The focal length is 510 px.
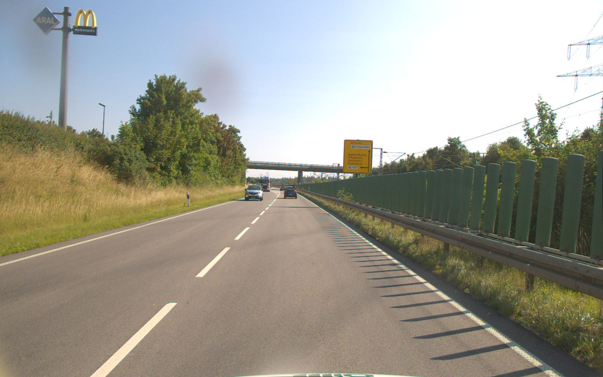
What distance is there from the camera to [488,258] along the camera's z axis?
31.1ft

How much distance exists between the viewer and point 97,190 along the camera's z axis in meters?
26.8

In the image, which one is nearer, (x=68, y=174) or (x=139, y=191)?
(x=68, y=174)

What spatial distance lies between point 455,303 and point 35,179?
64.1 feet

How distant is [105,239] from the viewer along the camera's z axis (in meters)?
13.7

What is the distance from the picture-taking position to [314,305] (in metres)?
6.55

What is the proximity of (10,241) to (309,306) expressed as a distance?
31.4 ft

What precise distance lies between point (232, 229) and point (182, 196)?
772 inches

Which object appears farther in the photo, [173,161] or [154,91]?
[154,91]

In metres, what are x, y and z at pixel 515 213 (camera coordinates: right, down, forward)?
(3.42, 0.44, 8.29)

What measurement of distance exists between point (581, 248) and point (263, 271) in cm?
512

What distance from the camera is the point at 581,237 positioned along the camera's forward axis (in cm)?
643

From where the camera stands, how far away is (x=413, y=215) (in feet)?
48.2

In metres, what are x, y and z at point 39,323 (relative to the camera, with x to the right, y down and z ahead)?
(-2.93, 1.44, 5.56)

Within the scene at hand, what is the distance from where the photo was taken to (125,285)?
25.1ft

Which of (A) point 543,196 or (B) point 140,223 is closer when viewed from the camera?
(A) point 543,196

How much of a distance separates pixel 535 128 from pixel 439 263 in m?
4.46

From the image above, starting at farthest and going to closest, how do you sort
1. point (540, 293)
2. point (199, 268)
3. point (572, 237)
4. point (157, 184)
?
point (157, 184)
point (199, 268)
point (540, 293)
point (572, 237)

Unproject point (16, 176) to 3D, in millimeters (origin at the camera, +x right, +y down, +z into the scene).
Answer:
(-11448, -329, 20051)

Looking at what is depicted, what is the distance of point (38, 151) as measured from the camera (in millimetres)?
27942

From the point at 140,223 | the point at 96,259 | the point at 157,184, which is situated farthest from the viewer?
the point at 157,184

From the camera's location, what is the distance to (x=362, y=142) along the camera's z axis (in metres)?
39.8

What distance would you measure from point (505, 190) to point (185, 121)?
41.2m
